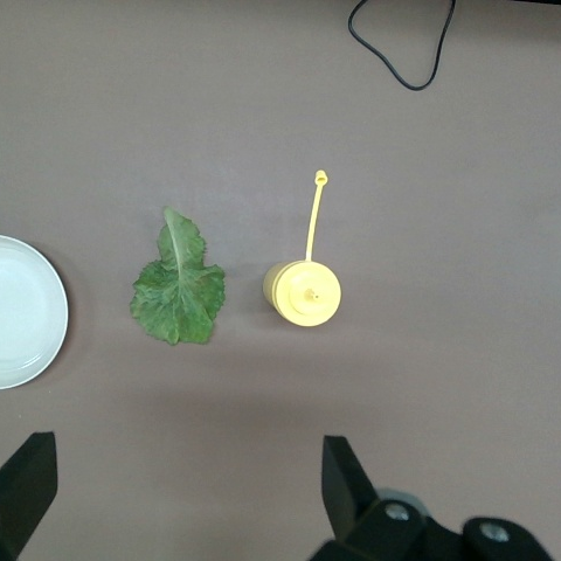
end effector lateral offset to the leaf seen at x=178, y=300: left 4.3 centimeters
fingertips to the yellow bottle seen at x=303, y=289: right 8.7 centimeters / up 2.3 centimeters / forward 26.0 centimeters
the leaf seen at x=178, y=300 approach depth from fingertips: 41.7 centimeters
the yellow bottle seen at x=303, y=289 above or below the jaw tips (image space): above
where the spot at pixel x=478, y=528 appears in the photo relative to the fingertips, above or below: below
